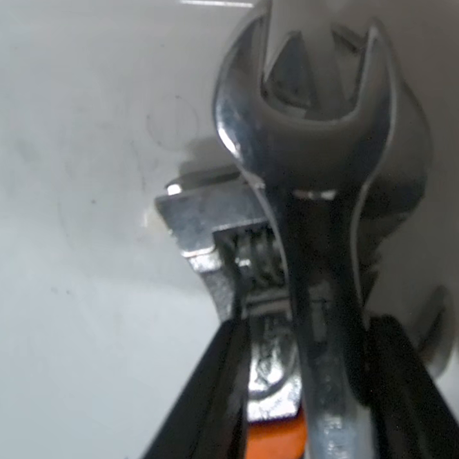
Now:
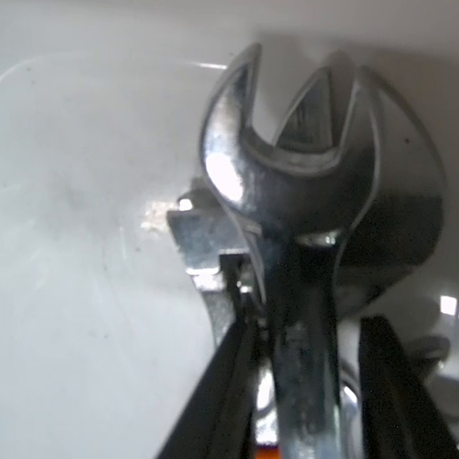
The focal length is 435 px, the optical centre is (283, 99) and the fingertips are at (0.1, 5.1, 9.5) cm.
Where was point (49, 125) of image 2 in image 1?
out of view
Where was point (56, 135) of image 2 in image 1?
[3, 90]
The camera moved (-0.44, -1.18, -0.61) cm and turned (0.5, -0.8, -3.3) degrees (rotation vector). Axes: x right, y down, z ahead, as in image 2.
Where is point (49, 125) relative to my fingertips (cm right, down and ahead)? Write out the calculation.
Match in image 1: out of view, so can't triangulate
Depth by eye ~ 9.1 cm
Right of the camera = (x - centre x) * depth / focal length = (49 - 283) * 9.1 / 435 = -4.9 cm
Down from the camera = (y - centre y) * depth / focal length = (125 - 99) * 9.1 / 435 = 0.5 cm
Offset = (right, down, depth) - fingertips = (-4.9, 0.5, 9.1) - (0.1, 5.1, 9.5) = (-5.0, -4.6, -0.4) cm
Between the fingers? no
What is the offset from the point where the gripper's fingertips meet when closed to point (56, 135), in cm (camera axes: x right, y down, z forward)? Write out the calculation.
Match in image 1: (3, 90)
Lens distortion: small
Without the rotation = (3, 90) rotated by (-0.5, 0.8, 3.3) degrees = (12, 78)
Shift in y = 78 - 135 = -57 px
Pixels from centre = 78 - 99 = -21 px
Depth = (focal length * move down - pixels from centre * move ahead) / shift = (435 * (-1.18) - (-21) * (-0.61)) / (-57) = (-513.3 - 12.81) / (-57) = -526.11 / (-57) = 9.2 cm
Right of the camera = (x - centre x) * depth / focal length = (56 - 283) * 9.2 / 435 = -4.8 cm
Down from the camera = (y - centre y) * depth / focal length = (135 - 99) * 9.2 / 435 = 0.8 cm
Offset = (right, down, depth) - fingertips = (-4.8, 0.8, 9.2) - (0.1, 5.1, 9.5) = (-4.9, -4.3, -0.3) cm
Between the fingers? no
